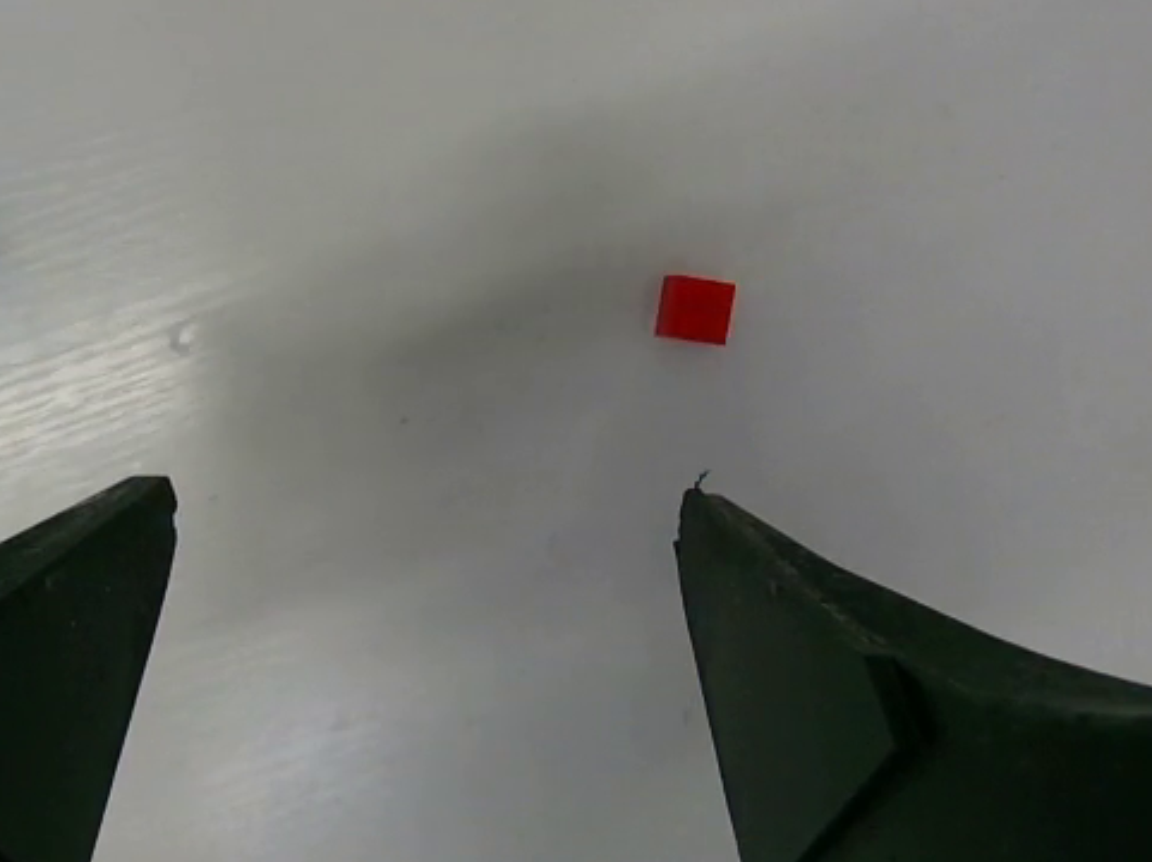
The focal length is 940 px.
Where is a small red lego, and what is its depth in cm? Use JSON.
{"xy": [693, 305], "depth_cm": 23.7}
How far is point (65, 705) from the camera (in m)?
0.112
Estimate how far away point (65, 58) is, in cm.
22.0
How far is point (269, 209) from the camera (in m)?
0.229
